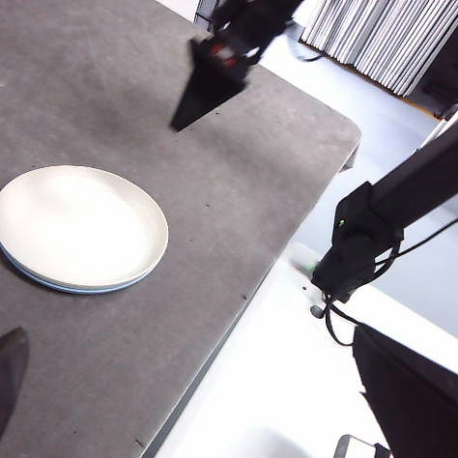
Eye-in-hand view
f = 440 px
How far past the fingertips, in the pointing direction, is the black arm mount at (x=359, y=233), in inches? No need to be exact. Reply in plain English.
About 15 inches, forward only.

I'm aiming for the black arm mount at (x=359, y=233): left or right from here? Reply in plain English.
The answer is right.

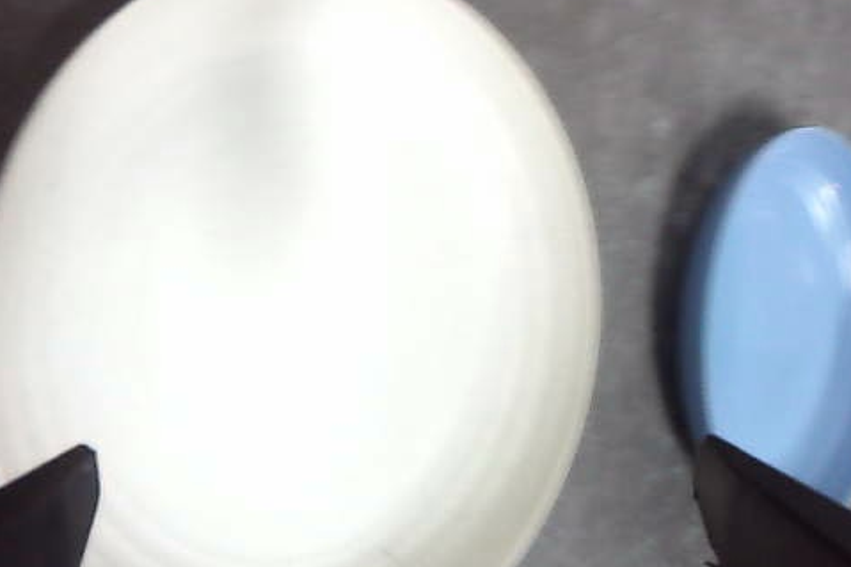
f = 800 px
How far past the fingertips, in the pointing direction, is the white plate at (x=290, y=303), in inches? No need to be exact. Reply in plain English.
About 5 inches, forward only.

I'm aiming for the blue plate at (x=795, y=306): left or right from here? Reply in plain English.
The answer is right.

